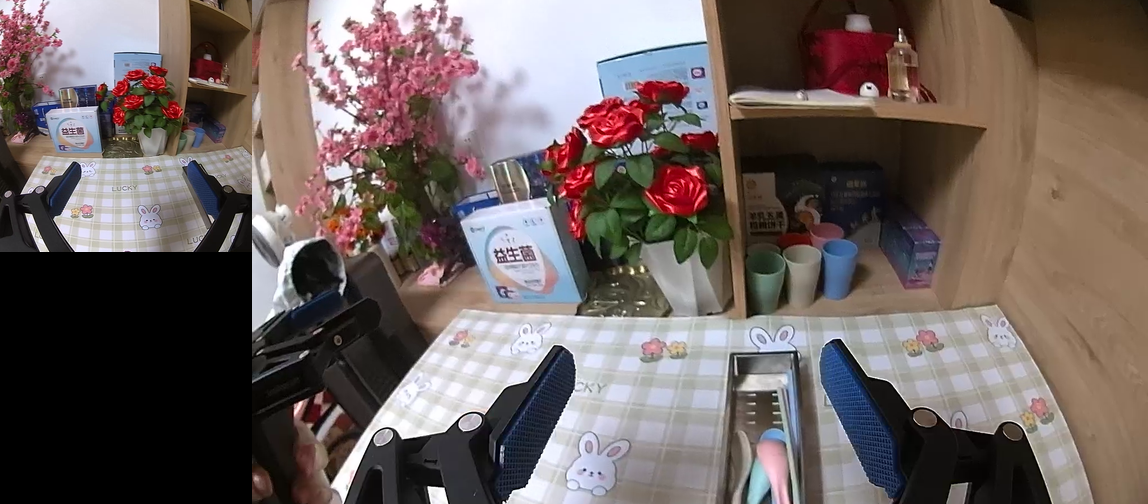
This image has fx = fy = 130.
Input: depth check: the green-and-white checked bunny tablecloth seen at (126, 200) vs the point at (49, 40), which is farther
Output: The point at (49, 40)
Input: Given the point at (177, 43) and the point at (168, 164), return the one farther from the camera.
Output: The point at (168, 164)
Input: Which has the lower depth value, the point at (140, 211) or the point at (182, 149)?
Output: The point at (140, 211)
